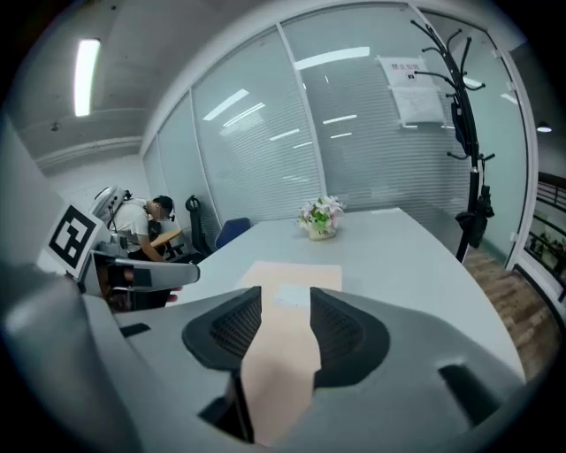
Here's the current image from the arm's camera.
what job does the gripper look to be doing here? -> It seems to be handling or lining up over the pale sheet on the white table.
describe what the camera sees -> A fisheye view past gripper fingers of a white table with a pale sheet and a small flower arrangement, in a glass-walled office with a person at the left.
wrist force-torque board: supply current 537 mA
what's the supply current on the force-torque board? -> 537 mA
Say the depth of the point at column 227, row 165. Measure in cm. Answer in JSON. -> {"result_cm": 104}
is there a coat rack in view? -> Yes, a black one.
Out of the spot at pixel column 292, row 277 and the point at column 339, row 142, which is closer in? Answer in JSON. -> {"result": "spot at pixel column 292, row 277"}
